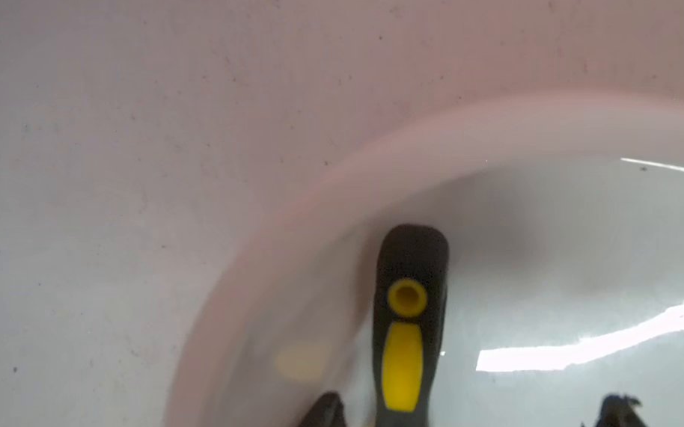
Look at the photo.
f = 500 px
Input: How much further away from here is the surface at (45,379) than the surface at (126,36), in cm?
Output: 4.1
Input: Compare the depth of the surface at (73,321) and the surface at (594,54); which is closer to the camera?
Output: surface at (594,54)
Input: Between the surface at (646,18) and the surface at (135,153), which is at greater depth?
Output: surface at (135,153)
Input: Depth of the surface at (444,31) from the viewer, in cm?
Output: 10.5
